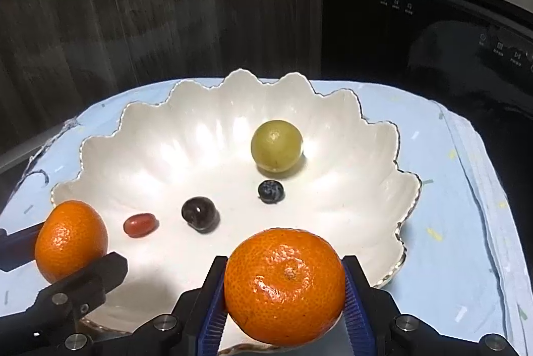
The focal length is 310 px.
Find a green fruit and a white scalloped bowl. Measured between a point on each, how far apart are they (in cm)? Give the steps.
Green fruit: pixel (276, 145), depth ~ 27.0 cm
White scalloped bowl: pixel (178, 149), depth ~ 31.4 cm
Difference across the image ~ 10.5 cm
Depth difference = 31.4 - 27.0 = 4.4 cm
Distance = sqrt(difference across the image**2 + depth difference**2) = sqrt(10.5**2 + 4.4**2) = 11.4 cm
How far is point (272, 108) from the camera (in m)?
0.319
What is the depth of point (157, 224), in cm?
25.9
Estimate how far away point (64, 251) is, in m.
0.118
